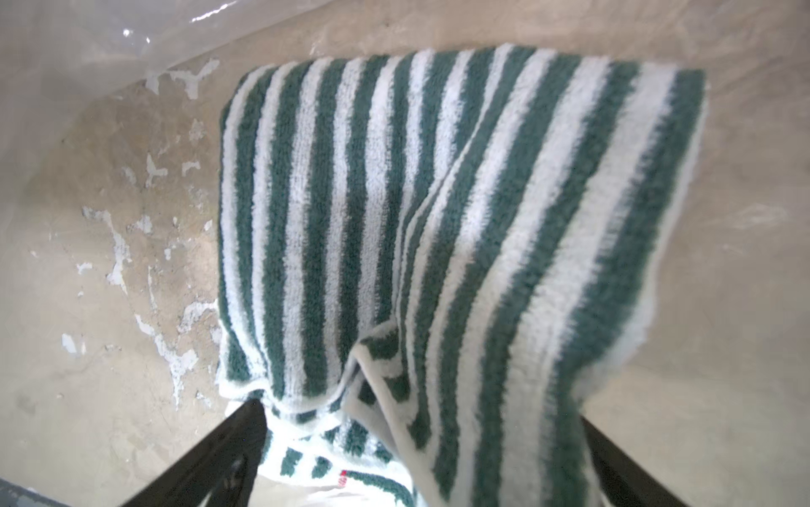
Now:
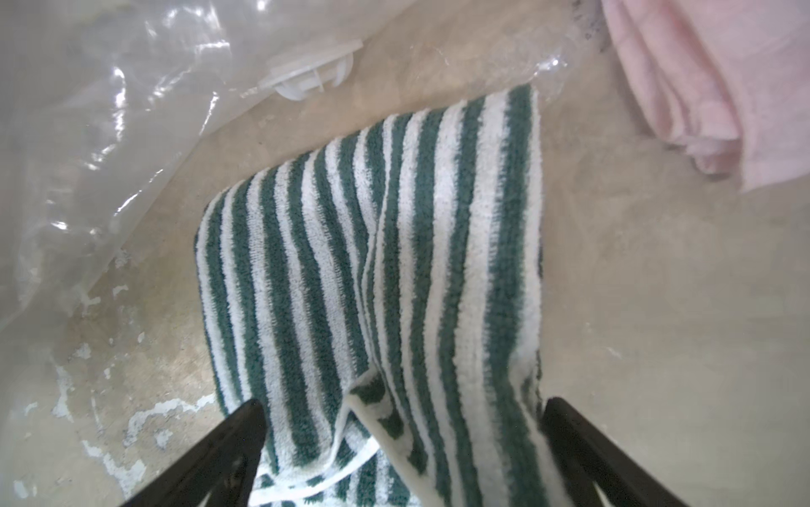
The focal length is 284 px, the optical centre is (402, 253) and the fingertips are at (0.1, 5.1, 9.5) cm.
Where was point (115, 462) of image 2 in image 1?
[166, 345]
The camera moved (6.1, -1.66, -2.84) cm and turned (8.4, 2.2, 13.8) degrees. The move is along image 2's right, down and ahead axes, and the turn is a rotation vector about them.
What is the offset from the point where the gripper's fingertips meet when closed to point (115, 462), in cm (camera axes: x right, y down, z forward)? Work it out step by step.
Same point in image 1: (166, 345)
Lens distortion: small
With the camera's turn undone = (166, 345) rotated by (-8.4, -2.2, -13.8) degrees = (165, 461)
Parallax in x = 165 − 115 = 50 px
Pixels from centre = 165 − 402 = -237 px
Depth = (focal length × move right − pixels from centre × move ahead) ÷ parallax = (284 × 6.1 − (-237) × (-2.84)) ÷ 50 = (1732.4 − 673.08) ÷ 50 = 1059.32 ÷ 50 = 21.2 cm
Right of the camera ≈ -21.5 cm
Down from the camera ≈ 14.6 cm
Offset = (right, down, depth) − fingertips = (-21.5, 14.6, 21.2) − (0.1, 5.1, 9.5) = (-21.6, 9.5, 11.7) cm
Would the fingertips close on that exact spot? no
